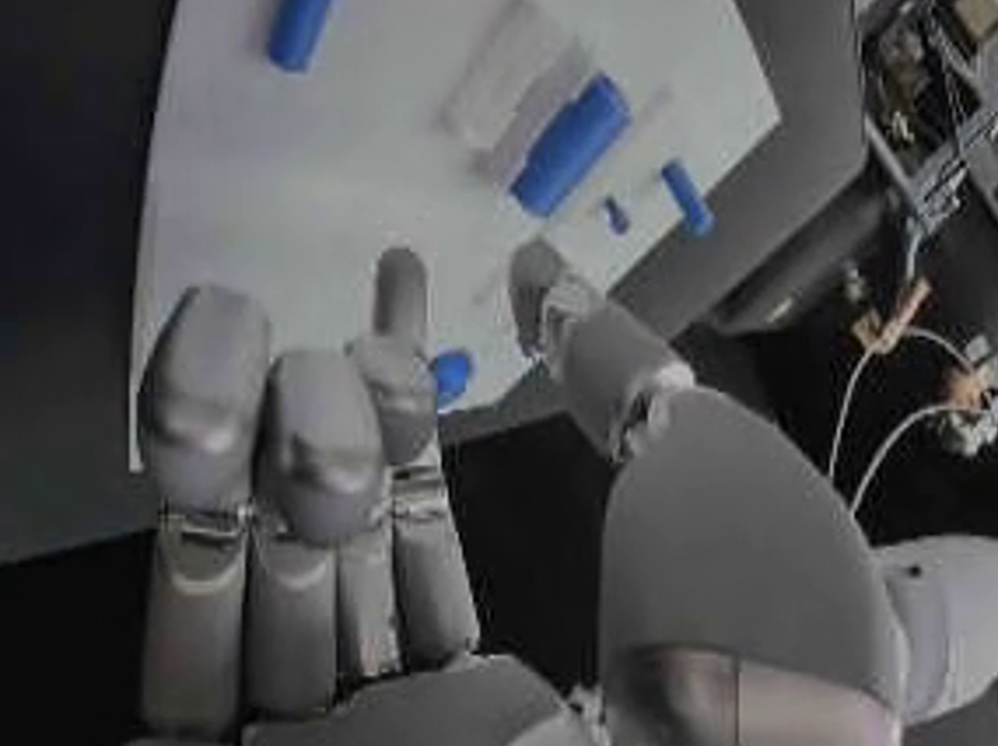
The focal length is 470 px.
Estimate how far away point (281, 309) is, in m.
0.239
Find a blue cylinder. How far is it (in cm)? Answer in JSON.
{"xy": [579, 138], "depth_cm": 19.1}
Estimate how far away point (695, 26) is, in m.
0.193
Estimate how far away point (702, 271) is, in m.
0.540
